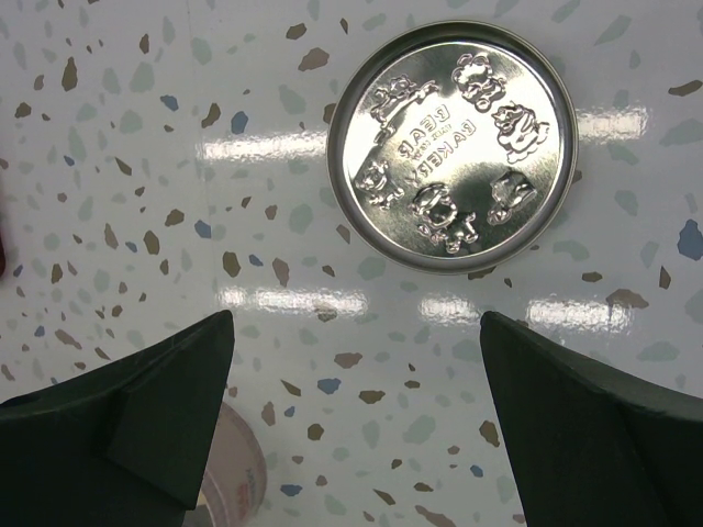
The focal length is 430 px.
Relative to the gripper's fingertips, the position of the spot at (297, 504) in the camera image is lower.
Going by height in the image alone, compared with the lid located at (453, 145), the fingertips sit lower.
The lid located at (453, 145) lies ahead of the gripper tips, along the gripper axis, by 0.133m.
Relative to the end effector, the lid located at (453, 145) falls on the right.
